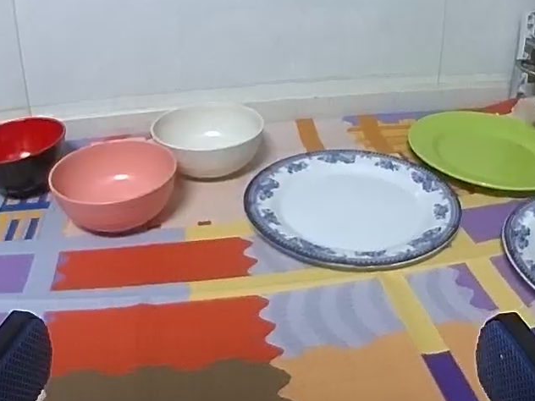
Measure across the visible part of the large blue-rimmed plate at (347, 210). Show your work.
Real span ≈ 20.6 cm
Opposite edges: (245, 209), (460, 209)
Apparent span = 460 - 245 = 215 px
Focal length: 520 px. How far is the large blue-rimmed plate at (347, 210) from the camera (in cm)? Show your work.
Depth = focal length · real span / apparent span = 520 · 20.6 / 215 = 49.8 cm
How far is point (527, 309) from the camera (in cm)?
36.7
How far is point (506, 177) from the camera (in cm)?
54.8
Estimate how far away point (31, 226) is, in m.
0.483
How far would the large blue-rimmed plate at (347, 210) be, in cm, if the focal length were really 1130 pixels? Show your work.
Depth = focal length · real span / apparent span = 1130 · 20.6 / 215 = 108.3 cm
